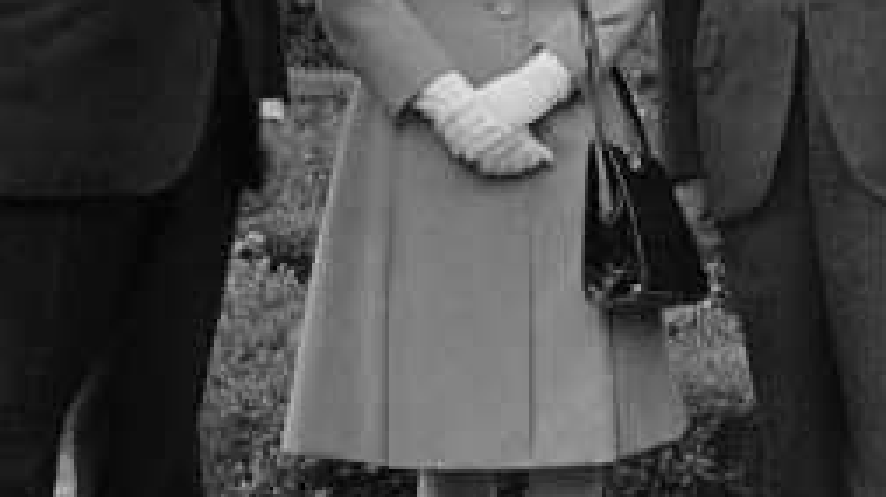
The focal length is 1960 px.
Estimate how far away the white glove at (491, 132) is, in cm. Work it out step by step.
Endpoints: (425, 87), (540, 169)
True size ≈ 21.4 cm
Size in pixels = √((540 − 425)² + (169 − 87)²) = 141 px
Depth = focal length × true size / size in pixels = 1960 × 21.4 / 141 = 297.5 cm
